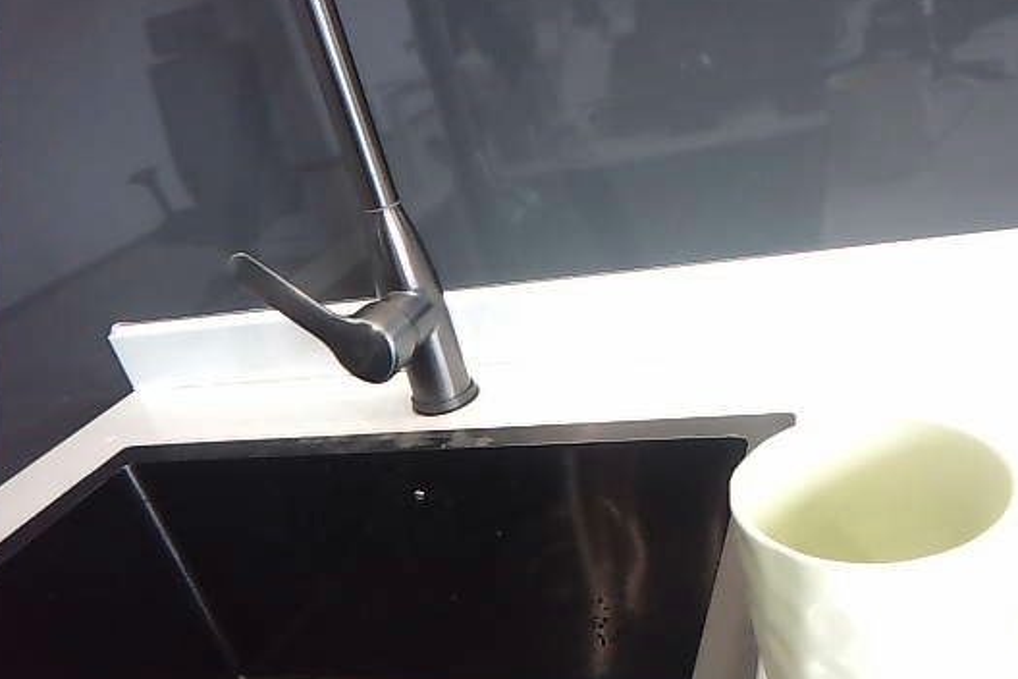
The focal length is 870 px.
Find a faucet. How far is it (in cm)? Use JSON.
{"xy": [400, 330], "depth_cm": 54.5}
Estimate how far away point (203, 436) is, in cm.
66.1
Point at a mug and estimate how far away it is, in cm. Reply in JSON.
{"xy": [901, 539], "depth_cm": 30.9}
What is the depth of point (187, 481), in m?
0.602
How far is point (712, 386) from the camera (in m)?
0.560
